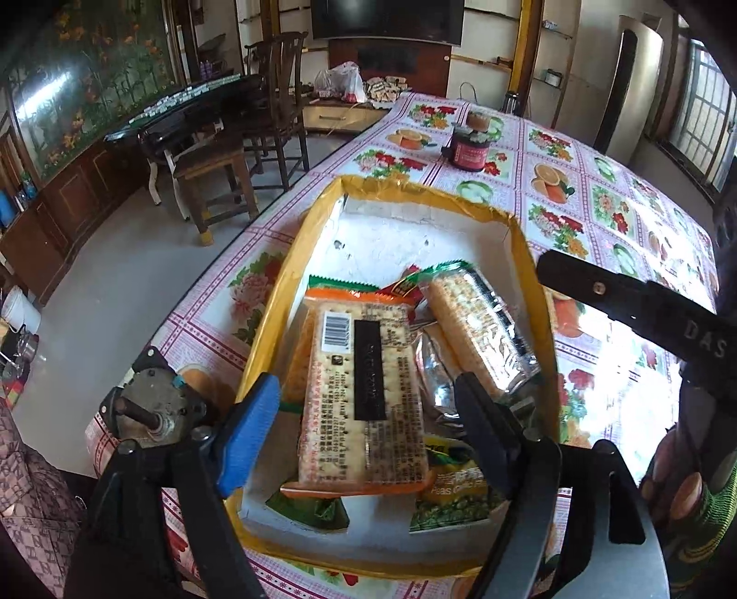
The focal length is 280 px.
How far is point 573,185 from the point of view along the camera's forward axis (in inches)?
13.35

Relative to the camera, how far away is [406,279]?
19.6 centimetres

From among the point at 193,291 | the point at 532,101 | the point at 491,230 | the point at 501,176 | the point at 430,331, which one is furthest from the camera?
the point at 532,101

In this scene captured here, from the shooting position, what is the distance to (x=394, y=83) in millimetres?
1796

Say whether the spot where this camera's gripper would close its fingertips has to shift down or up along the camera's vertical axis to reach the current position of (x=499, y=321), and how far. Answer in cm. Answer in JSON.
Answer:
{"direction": "up", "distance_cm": 2.4}

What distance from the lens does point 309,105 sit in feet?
5.95

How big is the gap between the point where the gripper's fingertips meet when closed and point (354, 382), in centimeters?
0.5

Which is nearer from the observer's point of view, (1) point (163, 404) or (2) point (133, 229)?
(1) point (163, 404)

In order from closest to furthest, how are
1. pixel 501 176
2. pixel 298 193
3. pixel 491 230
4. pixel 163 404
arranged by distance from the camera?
pixel 163 404 < pixel 491 230 < pixel 298 193 < pixel 501 176

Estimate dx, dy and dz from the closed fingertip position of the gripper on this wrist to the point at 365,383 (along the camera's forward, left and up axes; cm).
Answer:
(0.0, 0.0, -0.2)

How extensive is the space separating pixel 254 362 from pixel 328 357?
4.3cm

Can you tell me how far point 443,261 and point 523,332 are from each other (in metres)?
0.10

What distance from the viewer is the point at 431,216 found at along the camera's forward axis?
0.873ft

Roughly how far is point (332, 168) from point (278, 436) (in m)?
0.32

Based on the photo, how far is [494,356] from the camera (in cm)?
15.4

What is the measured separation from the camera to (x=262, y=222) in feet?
0.90

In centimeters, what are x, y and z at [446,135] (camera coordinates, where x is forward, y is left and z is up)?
(42.8, -14.3, 30.2)

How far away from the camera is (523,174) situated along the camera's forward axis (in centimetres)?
36.0

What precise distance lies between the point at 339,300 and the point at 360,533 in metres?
0.14

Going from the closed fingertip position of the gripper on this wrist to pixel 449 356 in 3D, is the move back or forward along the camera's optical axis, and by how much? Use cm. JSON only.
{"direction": "forward", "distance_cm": 3.7}

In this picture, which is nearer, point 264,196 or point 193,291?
point 193,291

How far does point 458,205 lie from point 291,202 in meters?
0.18

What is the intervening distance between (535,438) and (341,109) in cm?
229.1

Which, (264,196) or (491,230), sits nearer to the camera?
(491,230)

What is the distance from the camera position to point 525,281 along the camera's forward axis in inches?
8.41

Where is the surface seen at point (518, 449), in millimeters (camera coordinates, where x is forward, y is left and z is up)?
(62, -42, -40)

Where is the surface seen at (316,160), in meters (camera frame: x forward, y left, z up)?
(1.744, 0.340, 0.983)
